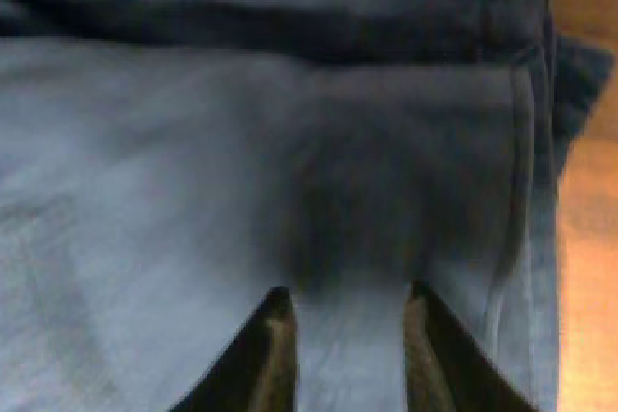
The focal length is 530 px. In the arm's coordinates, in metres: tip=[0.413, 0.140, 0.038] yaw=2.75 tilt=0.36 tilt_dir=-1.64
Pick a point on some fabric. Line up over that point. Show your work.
Fabric: pixel (181, 112)
Where the gripper would land: (365, 255)
Error right in the picture ≈ -0.046 m
Error up in the picture ≈ 0.036 m
Picture right, in the arm's axes = (cos(yaw), sin(yaw)) = (cos(2.75), sin(2.75)) = (-0.924, 0.382)
Picture up, in the arm's axes = (-sin(yaw), cos(yaw)) = (-0.382, -0.924)
Move = error right * picture right + error up * picture up = -0.046 * (-0.924, 0.382) + 0.036 * (-0.382, -0.924) = (0.029, -0.051) m
New position = tip + move = (0.413, 0.140) + (0.029, -0.051) = (0.442, 0.089) m
Distance to move = sqrt(0.029^2 + (-0.051)^2) = 0.059 m
Lined up before moving (within 0.02 m)? 0.059 >= 0.02, so no
